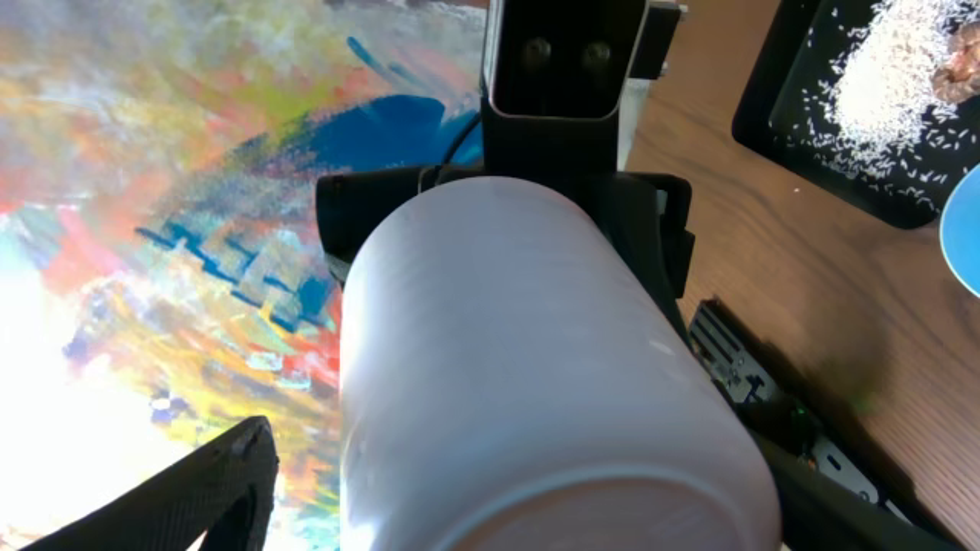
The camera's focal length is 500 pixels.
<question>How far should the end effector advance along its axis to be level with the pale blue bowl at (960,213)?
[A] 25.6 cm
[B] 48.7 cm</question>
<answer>[A] 25.6 cm</answer>
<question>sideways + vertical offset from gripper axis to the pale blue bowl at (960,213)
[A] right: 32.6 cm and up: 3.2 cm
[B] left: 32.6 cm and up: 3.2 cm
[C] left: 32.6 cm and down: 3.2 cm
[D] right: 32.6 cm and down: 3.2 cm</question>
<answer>[D] right: 32.6 cm and down: 3.2 cm</answer>
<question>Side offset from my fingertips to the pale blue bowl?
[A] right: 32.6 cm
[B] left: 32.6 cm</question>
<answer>[A] right: 32.6 cm</answer>
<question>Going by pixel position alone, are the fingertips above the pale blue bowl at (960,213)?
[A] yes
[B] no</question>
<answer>[B] no</answer>
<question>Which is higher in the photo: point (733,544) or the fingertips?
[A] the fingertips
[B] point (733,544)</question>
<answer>[A] the fingertips</answer>
